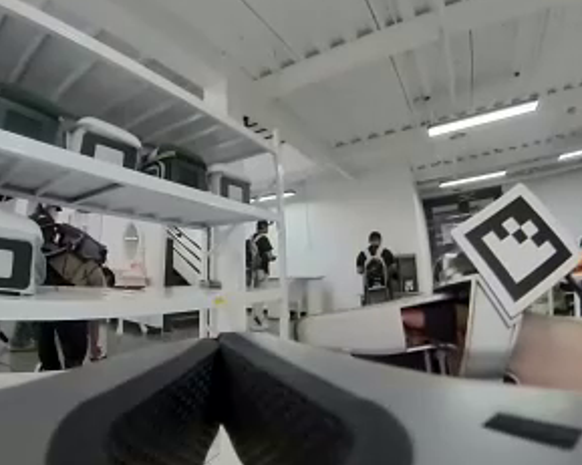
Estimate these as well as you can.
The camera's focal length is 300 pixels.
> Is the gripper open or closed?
Closed, with fingertips touching
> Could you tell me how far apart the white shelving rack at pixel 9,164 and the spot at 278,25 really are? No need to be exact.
About 201 centimetres
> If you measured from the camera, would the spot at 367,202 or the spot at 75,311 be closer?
The spot at 75,311
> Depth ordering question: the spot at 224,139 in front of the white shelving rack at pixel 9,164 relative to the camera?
No
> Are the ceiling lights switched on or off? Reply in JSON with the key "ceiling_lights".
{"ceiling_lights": "on"}
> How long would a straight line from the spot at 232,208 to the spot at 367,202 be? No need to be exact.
About 408 centimetres
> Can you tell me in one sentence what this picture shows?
A gripper's dark fingers are in the foreground of a bright, white-walled room with a white shelving rack holding bins, a black-and-white square marker on the right, and a few people in the background.
